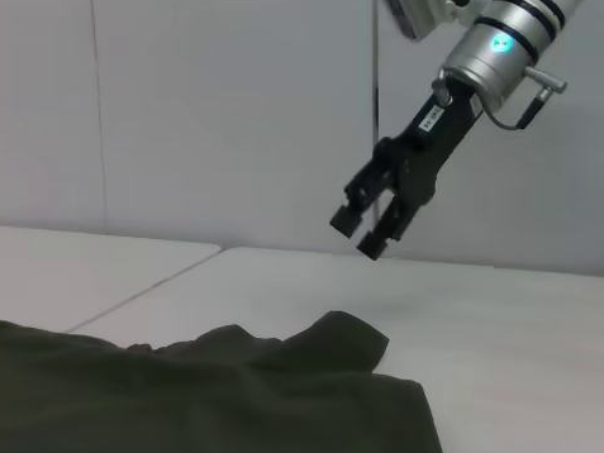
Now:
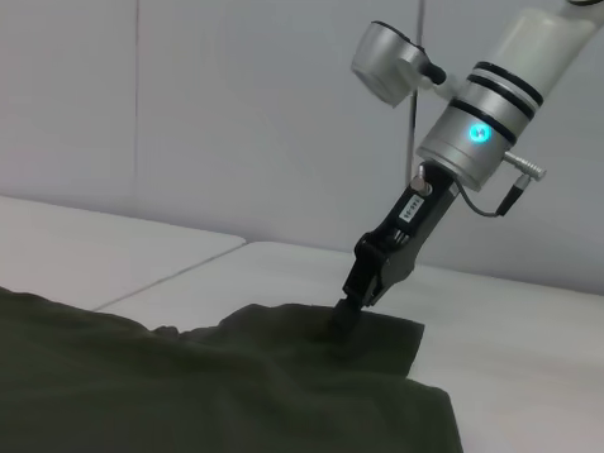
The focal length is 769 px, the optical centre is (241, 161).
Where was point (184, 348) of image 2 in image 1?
[156, 361]
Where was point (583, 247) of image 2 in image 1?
[551, 228]
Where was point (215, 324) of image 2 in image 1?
[193, 339]
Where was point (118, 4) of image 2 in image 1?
[73, 22]
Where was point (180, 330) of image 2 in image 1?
[154, 347]
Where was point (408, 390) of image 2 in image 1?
[379, 385]
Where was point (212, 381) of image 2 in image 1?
[185, 393]
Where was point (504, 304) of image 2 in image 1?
[478, 290]
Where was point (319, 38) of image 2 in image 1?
[276, 41]
